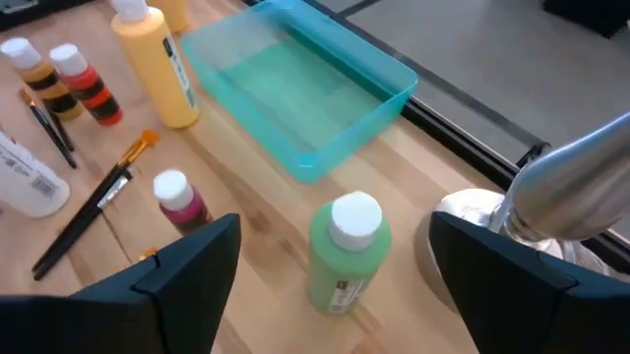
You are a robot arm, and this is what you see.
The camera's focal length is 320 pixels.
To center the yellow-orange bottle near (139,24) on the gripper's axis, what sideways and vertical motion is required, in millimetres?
173 mm to the left and 84 mm up
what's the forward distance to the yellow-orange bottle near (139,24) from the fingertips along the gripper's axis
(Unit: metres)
about 0.231 m
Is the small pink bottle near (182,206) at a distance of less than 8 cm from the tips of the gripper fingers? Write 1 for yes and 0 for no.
0
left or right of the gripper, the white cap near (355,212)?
right
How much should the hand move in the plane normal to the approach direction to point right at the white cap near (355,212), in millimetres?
13 mm to the right and 24 mm down
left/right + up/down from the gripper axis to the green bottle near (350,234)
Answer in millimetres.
10 mm to the right and 32 mm down
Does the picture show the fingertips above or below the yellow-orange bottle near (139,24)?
below
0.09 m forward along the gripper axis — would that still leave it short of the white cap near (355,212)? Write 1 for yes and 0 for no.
0
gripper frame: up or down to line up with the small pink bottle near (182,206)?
down
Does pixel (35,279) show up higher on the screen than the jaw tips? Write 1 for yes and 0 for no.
0
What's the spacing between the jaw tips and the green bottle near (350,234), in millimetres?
about 58 mm
